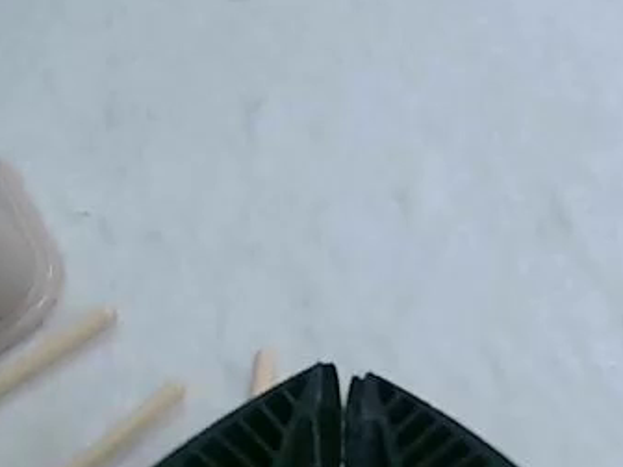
**Question:** Is the spot at pixel (102, 275) located more distant from the camera compared to the spot at pixel (293, 441)? Write 1 for yes and 0 for no.
**Answer:** 1

**Question:** Between the spot at pixel (130, 49) and the spot at pixel (317, 134), which is further from where the shot was taken?
**Answer:** spot at pixel (130, 49)

**Question:** Tell me the distance between the camera and the spot at pixel (475, 217). (Unit: centimeters) Digits only.
**Answer:** 23.1

**Question:** What's the depth of the spot at pixel (453, 252) in this frame? (Unit: centimeters) Digits only.
**Answer:** 22.8

**Question:** distance from camera to the spot at pixel (369, 249)? (Unit: centimeters) Digits only.
**Answer:** 23.6

**Question:** Can you estimate how far the spot at pixel (369, 249) is from the spot at pixel (130, 49)? (Unit: centimeters) Digits only.
**Answer:** 12.3

